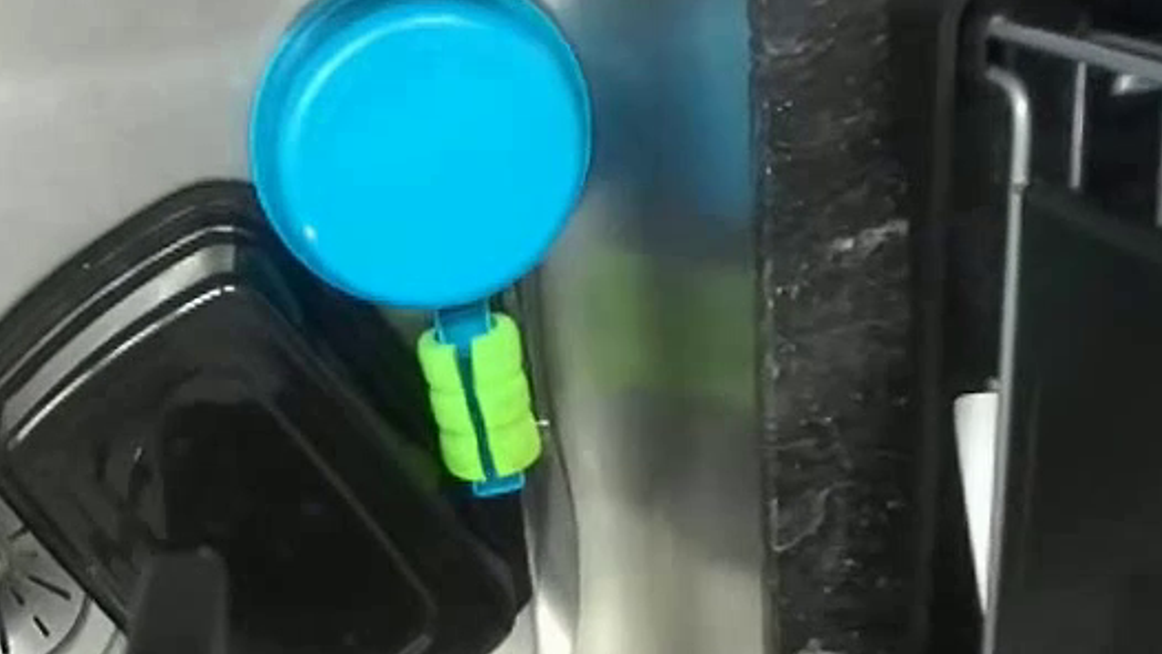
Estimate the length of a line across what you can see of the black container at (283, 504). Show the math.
Physical size ≈ 12.2 cm
Opposite edges: (88, 593), (367, 399)
Apparent size = √((367 - 88)² + (593 - 399)²) = 340 px
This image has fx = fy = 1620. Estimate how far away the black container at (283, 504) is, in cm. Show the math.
Distance = focal length · physical size / apparent size = 1620 · 12.2 / 340 = 58.1 cm
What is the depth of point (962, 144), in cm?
41.4
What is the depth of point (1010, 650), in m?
0.424
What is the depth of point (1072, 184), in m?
0.365
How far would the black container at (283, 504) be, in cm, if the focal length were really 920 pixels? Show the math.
Distance = focal length · physical size / apparent size = 920 · 12.2 / 340 = 33.0 cm
